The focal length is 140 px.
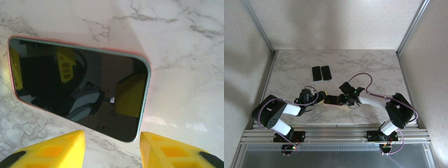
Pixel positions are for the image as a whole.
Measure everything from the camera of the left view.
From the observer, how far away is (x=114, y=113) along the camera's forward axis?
4.49 inches

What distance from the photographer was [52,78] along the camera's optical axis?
12.8 centimetres

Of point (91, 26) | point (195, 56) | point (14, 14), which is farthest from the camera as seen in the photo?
point (14, 14)

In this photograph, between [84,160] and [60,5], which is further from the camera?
[84,160]

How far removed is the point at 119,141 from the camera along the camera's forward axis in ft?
0.442

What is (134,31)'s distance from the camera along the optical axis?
0.107 metres

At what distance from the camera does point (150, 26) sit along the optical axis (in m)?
0.102

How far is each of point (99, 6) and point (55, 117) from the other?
12.5 cm

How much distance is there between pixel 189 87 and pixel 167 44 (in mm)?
36

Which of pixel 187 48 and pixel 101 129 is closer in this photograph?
pixel 187 48

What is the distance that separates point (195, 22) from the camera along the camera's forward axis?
0.091 meters

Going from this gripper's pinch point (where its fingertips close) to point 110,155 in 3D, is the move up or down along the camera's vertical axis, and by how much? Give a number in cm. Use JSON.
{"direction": "down", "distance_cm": 3.8}

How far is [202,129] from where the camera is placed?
0.105m

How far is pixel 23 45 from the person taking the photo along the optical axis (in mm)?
132

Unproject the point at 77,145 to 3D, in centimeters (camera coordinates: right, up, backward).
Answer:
(-1.9, -3.4, -7.8)

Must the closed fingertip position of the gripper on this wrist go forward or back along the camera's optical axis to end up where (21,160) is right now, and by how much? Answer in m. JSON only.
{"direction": "back", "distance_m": 0.036}

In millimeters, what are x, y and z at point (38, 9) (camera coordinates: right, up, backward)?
(-72, 74, -134)

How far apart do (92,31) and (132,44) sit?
0.037 metres

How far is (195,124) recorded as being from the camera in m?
0.106

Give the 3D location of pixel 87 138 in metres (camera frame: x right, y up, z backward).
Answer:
(-0.026, -0.057, -0.148)

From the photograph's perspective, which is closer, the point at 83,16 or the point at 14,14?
the point at 83,16

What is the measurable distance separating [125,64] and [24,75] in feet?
0.365

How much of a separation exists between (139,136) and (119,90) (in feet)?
0.166

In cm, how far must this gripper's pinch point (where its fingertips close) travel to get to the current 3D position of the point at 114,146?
5.2

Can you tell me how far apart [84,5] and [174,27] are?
7.5 cm

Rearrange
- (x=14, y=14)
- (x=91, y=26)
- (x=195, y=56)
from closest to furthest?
(x=195, y=56) < (x=91, y=26) < (x=14, y=14)

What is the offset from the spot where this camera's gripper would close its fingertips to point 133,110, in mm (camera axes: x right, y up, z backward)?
(17, 16, -16)
